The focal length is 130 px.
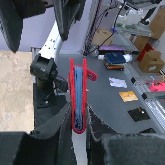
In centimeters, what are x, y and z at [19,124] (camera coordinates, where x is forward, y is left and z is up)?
(43.4, 20.2, -13.5)

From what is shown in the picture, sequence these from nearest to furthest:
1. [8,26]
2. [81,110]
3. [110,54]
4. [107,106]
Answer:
[81,110] → [8,26] → [107,106] → [110,54]

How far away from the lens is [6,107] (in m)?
0.46

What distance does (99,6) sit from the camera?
0.63 meters

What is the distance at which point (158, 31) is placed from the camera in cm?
252.0

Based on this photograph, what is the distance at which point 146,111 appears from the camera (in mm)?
593

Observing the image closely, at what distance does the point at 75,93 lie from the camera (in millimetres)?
134

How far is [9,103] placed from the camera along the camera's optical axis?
47.9 centimetres

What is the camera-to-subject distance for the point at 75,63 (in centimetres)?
72.8

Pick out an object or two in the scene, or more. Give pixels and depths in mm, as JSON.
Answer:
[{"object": "holder", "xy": [78, 93], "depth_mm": 133}]

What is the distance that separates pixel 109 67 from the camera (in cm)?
74.4

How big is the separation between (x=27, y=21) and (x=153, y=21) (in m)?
2.63

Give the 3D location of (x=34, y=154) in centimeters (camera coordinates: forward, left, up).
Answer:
(4.2, 1.5, -2.3)

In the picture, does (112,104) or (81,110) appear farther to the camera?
(112,104)

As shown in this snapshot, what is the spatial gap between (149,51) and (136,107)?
2.18 metres

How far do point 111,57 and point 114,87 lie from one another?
0.597 ft

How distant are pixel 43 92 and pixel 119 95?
0.34 meters

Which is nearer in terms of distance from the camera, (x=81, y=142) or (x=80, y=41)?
(x=81, y=142)
